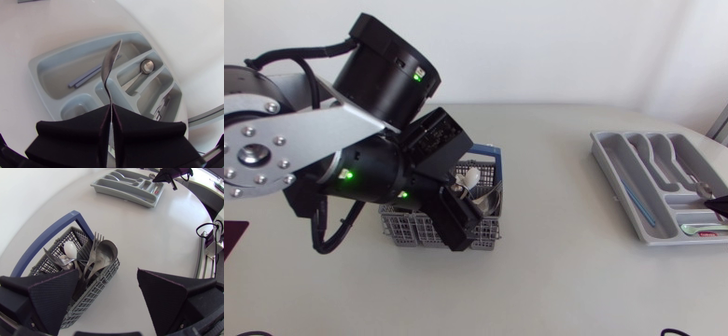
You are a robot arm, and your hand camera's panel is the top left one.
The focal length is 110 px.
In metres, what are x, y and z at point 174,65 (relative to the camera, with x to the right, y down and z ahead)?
(0.386, -0.110, 0.570)

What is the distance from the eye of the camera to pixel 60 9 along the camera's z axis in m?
0.261

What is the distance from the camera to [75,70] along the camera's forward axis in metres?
0.209

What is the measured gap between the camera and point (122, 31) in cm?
39.4

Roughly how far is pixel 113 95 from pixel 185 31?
566 mm

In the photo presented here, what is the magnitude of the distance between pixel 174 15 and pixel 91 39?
543mm

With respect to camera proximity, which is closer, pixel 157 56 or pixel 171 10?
pixel 157 56

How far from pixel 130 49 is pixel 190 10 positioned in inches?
18.04

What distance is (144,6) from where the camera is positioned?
512mm

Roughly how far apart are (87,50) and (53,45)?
0.263ft

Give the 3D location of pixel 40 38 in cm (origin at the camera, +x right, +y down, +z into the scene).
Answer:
(-16.5, -10.2, 18.8)

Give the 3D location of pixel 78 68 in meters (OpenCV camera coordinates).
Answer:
(-0.071, -0.031, 0.213)

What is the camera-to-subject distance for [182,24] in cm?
42.6

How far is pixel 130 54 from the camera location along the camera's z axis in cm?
34.1

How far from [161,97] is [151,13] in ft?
1.731

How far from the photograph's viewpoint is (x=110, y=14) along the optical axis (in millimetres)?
417

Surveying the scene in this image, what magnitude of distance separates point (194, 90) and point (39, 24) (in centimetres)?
82.0

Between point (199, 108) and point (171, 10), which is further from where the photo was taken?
point (199, 108)

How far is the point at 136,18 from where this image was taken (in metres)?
0.581

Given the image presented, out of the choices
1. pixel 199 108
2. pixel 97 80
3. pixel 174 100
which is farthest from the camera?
pixel 199 108

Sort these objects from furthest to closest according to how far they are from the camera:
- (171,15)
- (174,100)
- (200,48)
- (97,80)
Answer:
(171,15) → (200,48) → (174,100) → (97,80)

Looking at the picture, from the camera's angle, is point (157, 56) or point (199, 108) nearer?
point (157, 56)

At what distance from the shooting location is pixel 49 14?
22.7 cm
